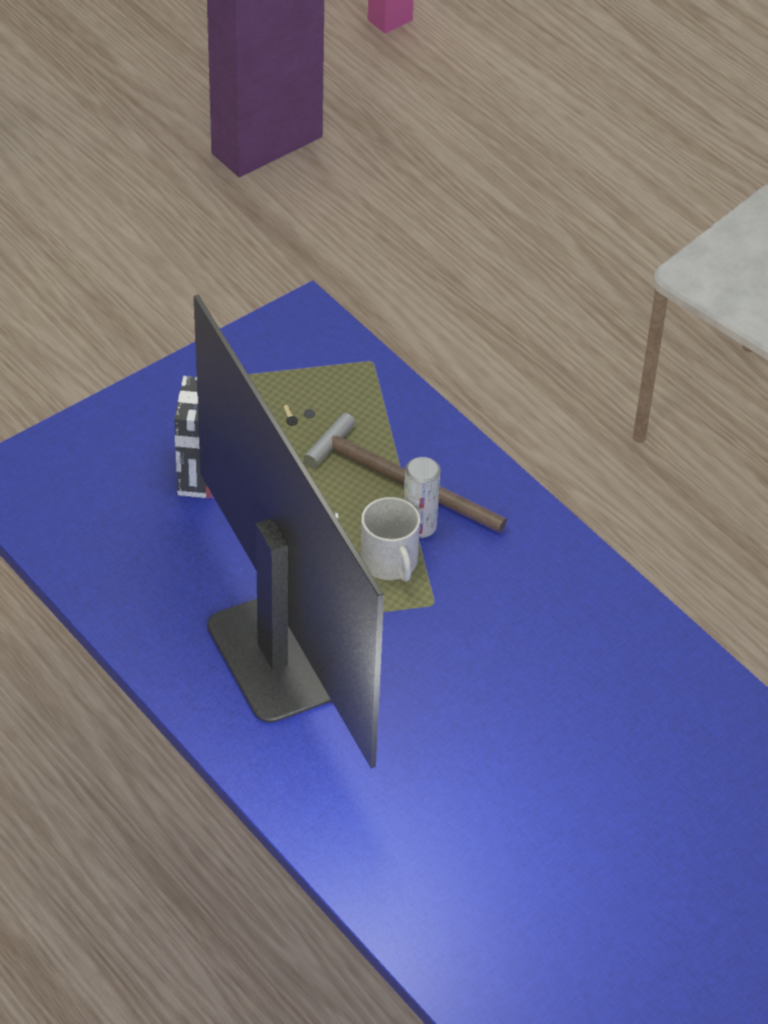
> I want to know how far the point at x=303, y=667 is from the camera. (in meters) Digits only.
3.62
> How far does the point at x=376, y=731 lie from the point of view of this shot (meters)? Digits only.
3.34
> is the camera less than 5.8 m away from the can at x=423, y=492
Yes.
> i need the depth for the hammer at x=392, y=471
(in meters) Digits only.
3.87
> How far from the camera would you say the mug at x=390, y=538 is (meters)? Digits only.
3.80
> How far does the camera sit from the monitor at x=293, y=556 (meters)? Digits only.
3.42
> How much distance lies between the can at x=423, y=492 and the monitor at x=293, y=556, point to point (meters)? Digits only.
0.37
